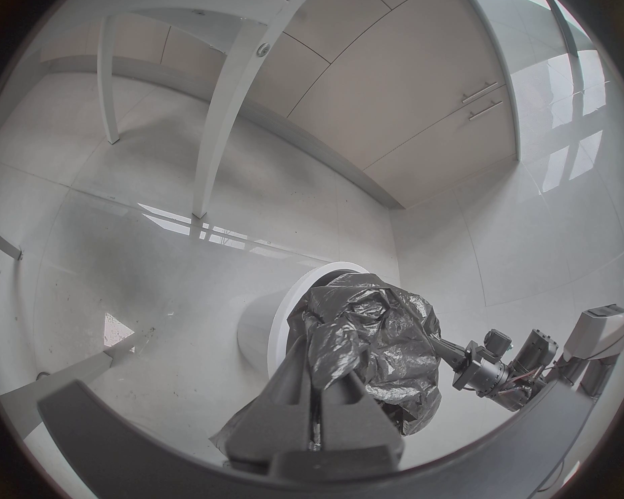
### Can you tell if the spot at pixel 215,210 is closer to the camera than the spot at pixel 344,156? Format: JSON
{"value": true}

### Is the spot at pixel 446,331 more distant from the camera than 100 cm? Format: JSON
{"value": false}

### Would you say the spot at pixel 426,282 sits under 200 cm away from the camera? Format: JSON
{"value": true}

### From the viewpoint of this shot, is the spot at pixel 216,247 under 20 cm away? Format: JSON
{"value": false}

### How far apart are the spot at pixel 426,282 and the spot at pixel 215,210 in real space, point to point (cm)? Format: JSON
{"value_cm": 90.8}

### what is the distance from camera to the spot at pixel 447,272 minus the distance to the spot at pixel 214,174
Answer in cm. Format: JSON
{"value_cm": 42.3}

